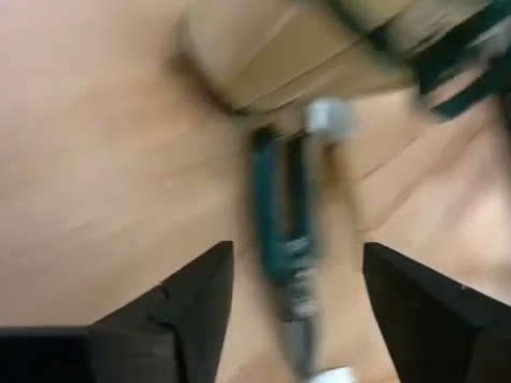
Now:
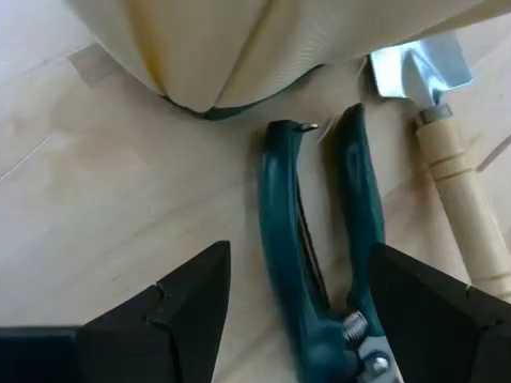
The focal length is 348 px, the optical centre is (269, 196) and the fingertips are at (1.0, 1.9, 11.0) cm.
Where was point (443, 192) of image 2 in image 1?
[343, 188]
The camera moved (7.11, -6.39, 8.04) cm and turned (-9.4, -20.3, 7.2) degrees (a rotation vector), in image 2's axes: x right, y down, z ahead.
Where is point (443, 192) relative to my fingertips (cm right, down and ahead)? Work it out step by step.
Same point in image 1: (343, 188)
Lens distortion: small
Without the rotation = (343, 188) rotated by (9.4, 20.3, -7.2) degrees = (486, 104)
Parallax in y = 104 - 192 = -88 px
Pixels from centre = 104 - 196 = -92 px
Depth = (focal length * move down - pixels from centre * move ahead) / parallax = (348 * (-6.39) - (-92) * 8.04) / (-88) = (-2223.72 - (-739.68)) / (-88) = -1484.04 / (-88) = 16.9 cm
Right of the camera = (x - centre x) * depth / focal length = (443 - 269) * 16.9 / 348 = 8.4 cm
Down from the camera = (y - centre y) * depth / focal length = (192 - 196) * 16.9 / 348 = -0.2 cm
Offset = (right, down, depth) - fingertips = (8.4, -0.2, 16.9) - (1.0, 1.9, 11.0) = (7.4, -2.1, 5.9) cm
Between the fingers? no
